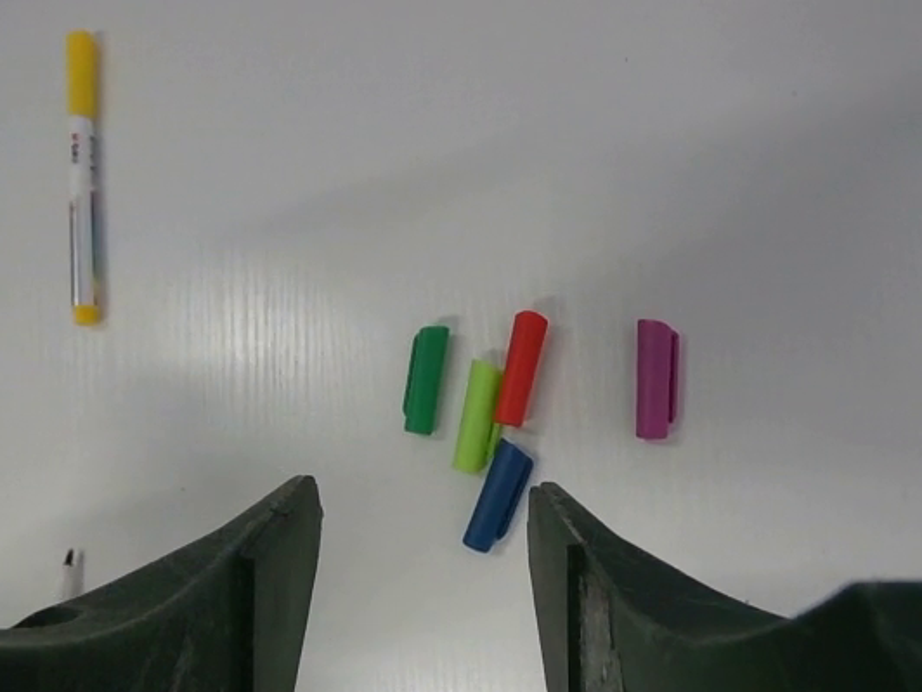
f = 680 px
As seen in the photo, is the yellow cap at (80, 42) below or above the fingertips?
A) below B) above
B) above
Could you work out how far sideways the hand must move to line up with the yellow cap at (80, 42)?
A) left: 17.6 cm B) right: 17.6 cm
A) left: 17.6 cm
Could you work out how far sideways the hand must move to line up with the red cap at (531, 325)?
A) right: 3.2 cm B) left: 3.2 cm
A) right: 3.2 cm
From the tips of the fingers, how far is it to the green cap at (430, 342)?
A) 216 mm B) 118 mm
B) 118 mm
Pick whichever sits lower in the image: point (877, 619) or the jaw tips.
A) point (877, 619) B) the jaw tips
A) point (877, 619)
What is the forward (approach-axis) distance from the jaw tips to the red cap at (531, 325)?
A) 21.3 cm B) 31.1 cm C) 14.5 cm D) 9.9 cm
D) 9.9 cm
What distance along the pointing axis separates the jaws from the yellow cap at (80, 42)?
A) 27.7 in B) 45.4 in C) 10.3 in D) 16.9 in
C) 10.3 in
